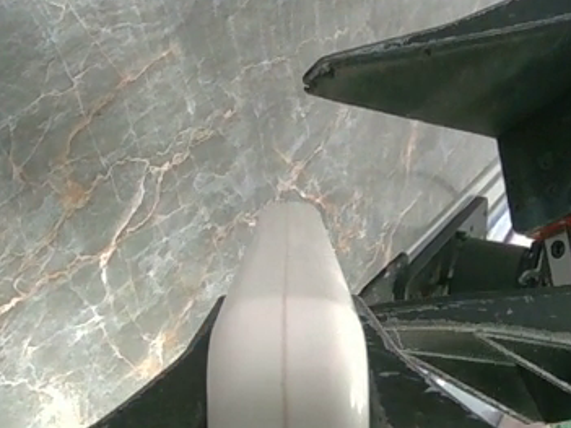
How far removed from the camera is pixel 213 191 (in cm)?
29.5

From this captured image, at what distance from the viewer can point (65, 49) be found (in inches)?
8.57

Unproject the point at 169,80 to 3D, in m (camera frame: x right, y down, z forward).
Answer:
(-0.042, -0.049, 0.260)

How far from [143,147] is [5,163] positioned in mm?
58

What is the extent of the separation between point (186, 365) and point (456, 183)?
50.6 cm

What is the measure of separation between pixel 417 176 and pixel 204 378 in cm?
41.6

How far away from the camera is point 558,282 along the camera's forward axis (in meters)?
0.216

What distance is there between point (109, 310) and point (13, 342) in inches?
1.58

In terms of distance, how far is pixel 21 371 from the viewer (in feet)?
0.728

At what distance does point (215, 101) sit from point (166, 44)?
3.6 centimetres

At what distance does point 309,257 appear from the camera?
10.4 centimetres

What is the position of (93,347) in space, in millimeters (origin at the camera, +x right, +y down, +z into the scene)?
(-67, 47, 248)

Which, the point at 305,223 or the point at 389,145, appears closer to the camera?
the point at 305,223

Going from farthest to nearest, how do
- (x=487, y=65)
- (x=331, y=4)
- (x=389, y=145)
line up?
(x=389, y=145) > (x=331, y=4) > (x=487, y=65)

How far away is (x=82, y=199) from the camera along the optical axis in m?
0.232

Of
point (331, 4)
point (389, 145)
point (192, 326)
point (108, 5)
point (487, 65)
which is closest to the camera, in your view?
point (487, 65)

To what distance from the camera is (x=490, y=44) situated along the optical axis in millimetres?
191

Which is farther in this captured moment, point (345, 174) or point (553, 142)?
point (345, 174)

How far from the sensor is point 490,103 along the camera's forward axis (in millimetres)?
219

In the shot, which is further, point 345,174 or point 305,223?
point 345,174

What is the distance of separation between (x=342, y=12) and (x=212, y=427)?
321 millimetres

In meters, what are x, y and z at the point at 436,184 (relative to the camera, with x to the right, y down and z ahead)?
(0.117, -0.023, 0.540)

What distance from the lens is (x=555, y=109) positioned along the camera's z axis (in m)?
0.220
